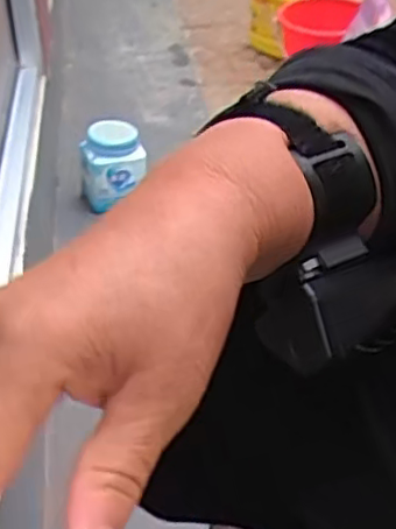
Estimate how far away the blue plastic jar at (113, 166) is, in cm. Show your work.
Edge pixels: (103, 119), (103, 213)
True span ≈ 14.3 cm
Span in pixels = 213 − 119 = 94 px
Focal length ≈ 740 px
Depth = focal length × true span ÷ span in pixels = 740 × 14.3 ÷ 94 = 112.6 cm
